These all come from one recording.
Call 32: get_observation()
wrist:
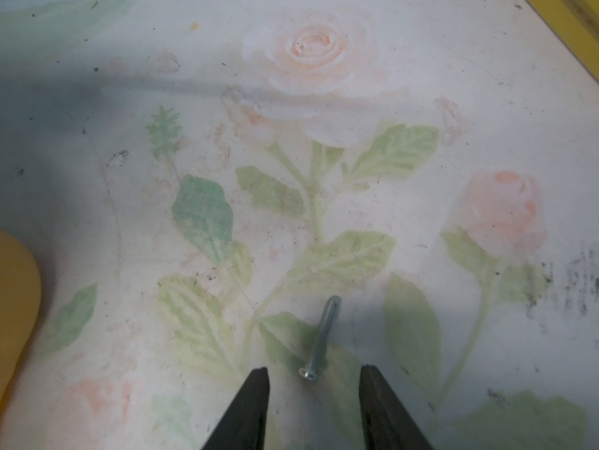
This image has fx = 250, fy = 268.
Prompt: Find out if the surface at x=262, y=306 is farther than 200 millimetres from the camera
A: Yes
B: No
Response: B

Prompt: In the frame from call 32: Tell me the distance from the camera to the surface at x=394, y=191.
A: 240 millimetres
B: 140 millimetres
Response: B

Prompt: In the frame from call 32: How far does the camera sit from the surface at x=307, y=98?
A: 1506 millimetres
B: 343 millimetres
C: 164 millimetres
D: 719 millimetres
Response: C

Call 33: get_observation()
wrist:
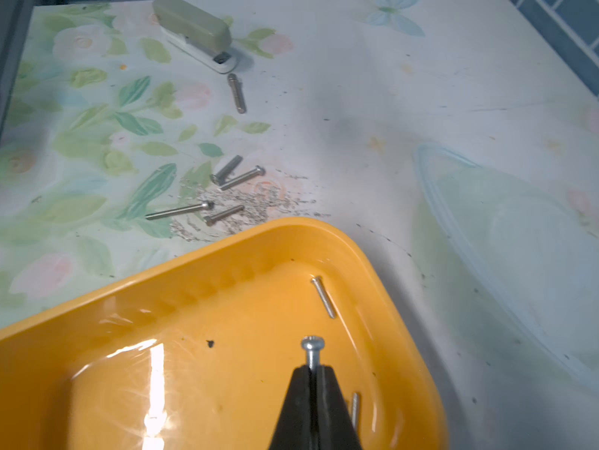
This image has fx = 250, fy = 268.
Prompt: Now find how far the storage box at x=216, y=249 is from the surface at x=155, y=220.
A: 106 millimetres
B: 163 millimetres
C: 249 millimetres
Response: A

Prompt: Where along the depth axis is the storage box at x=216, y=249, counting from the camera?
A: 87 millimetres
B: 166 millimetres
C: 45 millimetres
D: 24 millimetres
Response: B

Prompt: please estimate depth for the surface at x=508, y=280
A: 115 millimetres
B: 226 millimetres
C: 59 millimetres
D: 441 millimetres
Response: B

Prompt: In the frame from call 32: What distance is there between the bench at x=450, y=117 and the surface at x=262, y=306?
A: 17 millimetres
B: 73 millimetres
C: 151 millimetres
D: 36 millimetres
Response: C

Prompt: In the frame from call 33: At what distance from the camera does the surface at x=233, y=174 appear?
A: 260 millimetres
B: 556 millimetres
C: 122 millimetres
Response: A

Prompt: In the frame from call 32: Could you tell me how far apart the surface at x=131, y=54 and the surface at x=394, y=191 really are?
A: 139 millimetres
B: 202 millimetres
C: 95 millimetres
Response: B

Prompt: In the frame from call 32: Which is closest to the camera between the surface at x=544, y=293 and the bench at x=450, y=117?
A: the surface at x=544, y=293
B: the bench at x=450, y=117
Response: A

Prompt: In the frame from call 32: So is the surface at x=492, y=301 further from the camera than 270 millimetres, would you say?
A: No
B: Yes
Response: A

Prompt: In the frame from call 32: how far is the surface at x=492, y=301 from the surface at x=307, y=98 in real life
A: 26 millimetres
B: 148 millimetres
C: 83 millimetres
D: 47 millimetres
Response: B

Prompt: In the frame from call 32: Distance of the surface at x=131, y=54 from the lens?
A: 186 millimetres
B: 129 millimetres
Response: A

